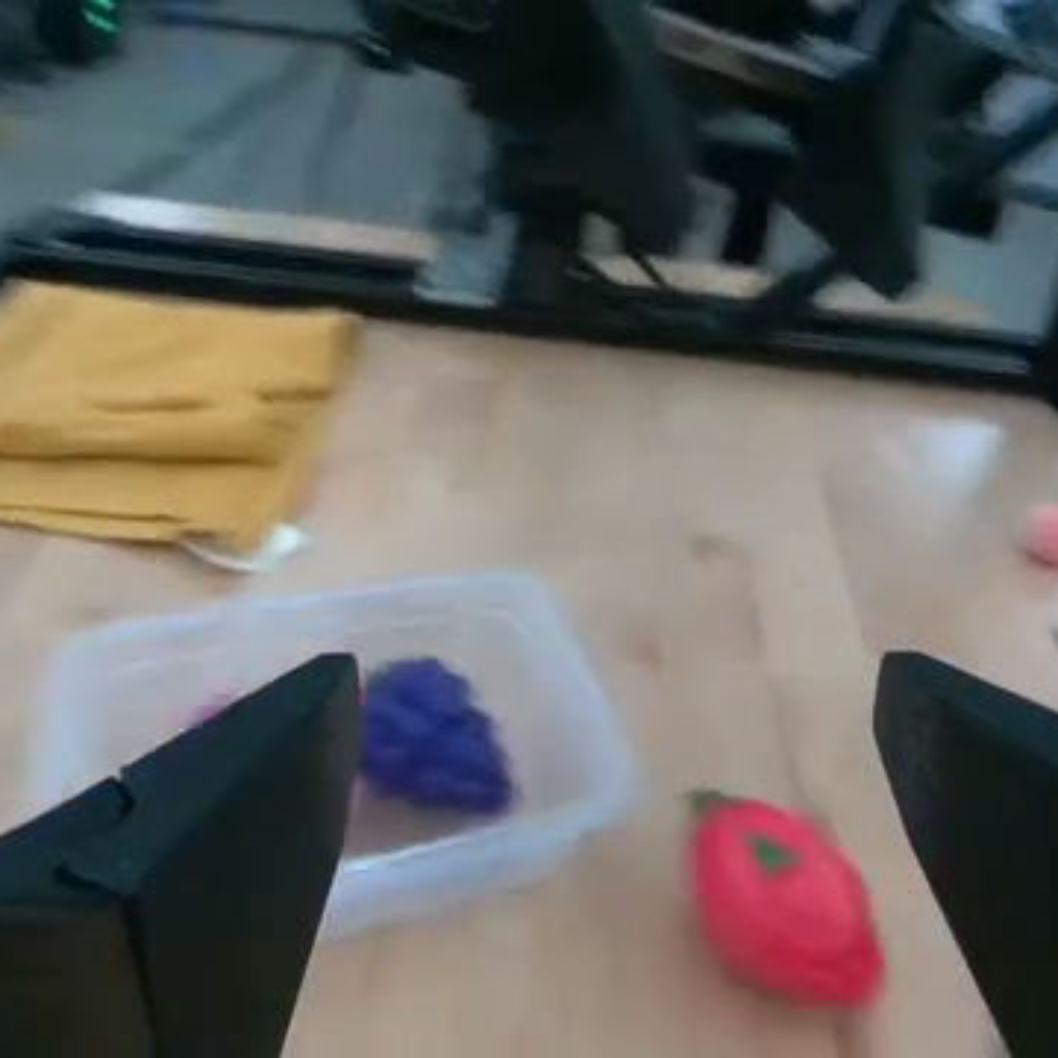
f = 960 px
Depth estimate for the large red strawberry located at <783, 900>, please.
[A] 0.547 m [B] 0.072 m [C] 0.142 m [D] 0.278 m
[D] 0.278 m
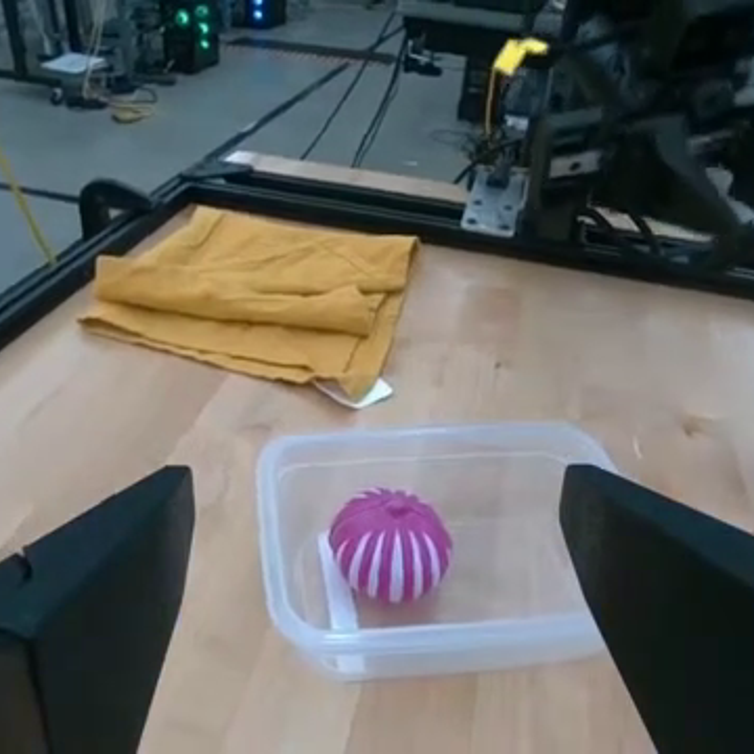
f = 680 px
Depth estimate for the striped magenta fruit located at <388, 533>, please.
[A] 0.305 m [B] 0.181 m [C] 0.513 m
[A] 0.305 m
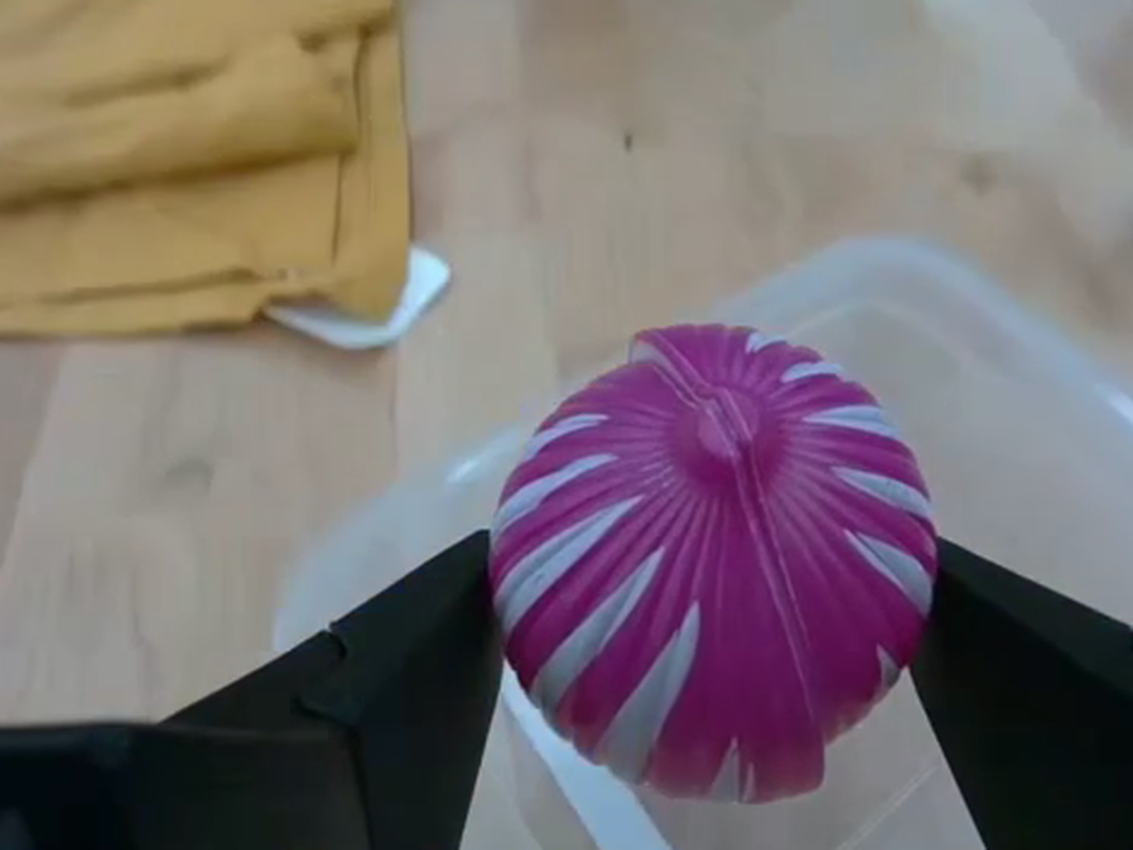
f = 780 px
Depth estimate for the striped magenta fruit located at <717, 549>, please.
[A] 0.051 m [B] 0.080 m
[B] 0.080 m
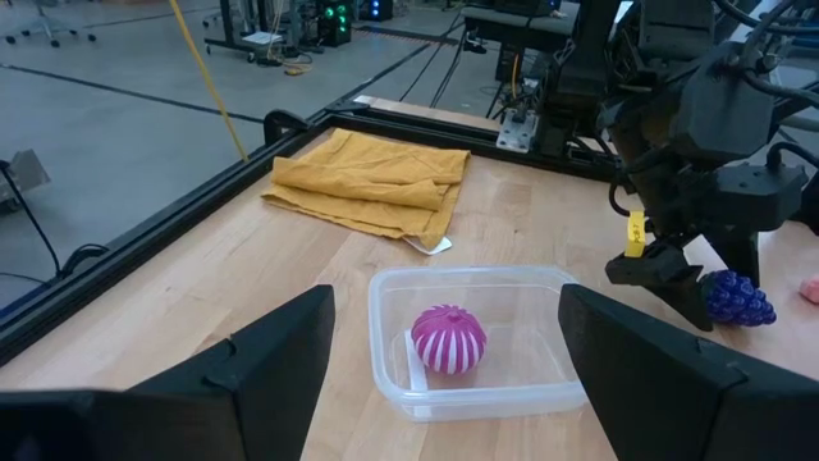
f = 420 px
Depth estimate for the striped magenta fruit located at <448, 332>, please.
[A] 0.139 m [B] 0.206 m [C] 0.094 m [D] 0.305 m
[D] 0.305 m
